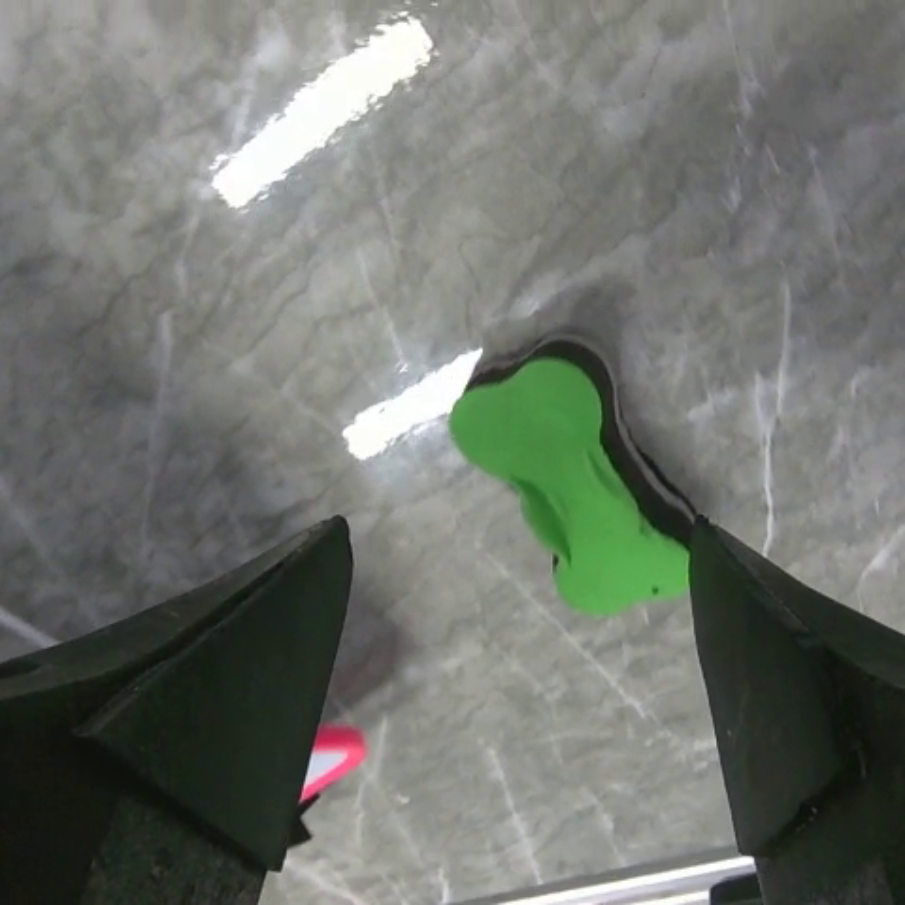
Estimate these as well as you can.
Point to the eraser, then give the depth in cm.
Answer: [566, 489], 17.5 cm
